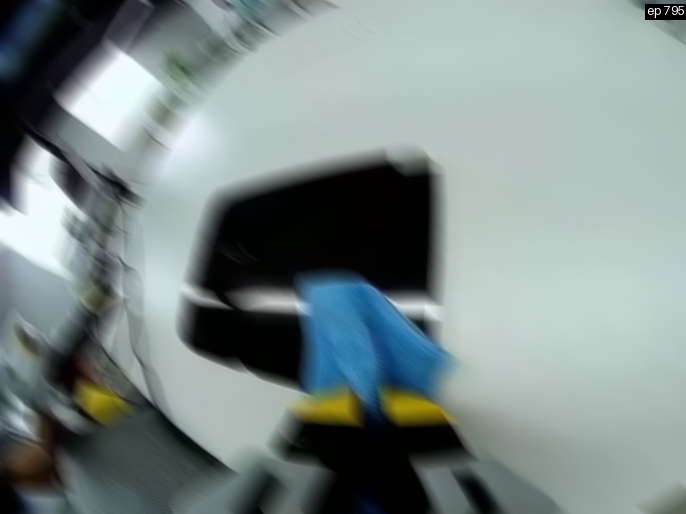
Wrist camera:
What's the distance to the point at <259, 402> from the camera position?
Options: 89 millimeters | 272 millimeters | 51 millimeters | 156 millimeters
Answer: 156 millimeters
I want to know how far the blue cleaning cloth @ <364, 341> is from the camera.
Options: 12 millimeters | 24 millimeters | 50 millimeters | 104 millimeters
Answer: 104 millimeters
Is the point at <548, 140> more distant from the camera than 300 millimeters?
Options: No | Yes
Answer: No
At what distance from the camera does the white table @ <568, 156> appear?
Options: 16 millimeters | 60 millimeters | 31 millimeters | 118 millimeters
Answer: 118 millimeters
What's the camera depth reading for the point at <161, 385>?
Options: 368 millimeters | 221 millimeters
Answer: 221 millimeters
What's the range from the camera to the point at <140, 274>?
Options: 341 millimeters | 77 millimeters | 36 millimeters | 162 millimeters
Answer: 341 millimeters
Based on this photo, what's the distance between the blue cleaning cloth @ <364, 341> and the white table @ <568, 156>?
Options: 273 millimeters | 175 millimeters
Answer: 175 millimeters
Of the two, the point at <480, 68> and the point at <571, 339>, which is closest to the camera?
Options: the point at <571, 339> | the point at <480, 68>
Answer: the point at <571, 339>
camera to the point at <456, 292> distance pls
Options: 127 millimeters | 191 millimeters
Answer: 127 millimeters
